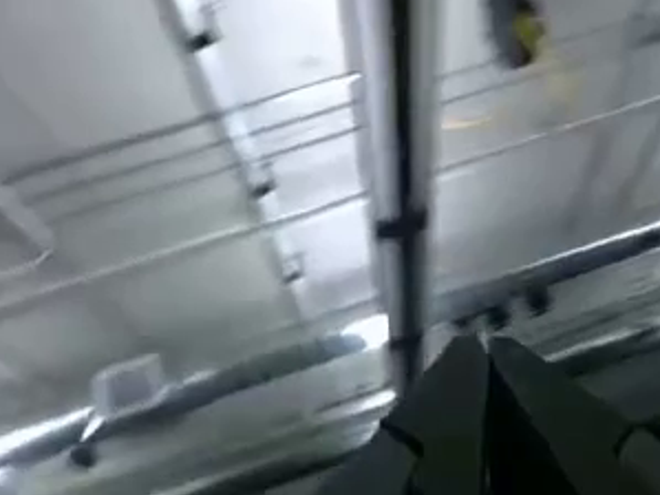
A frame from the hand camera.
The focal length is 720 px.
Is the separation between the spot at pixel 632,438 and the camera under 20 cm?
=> Yes.
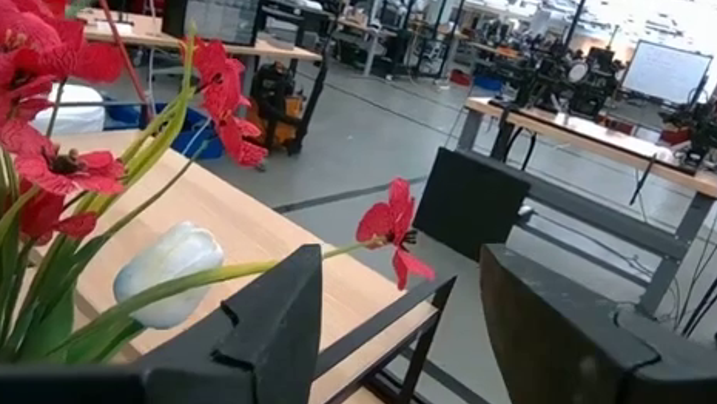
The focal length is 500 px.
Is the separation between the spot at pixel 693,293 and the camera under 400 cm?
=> Yes.
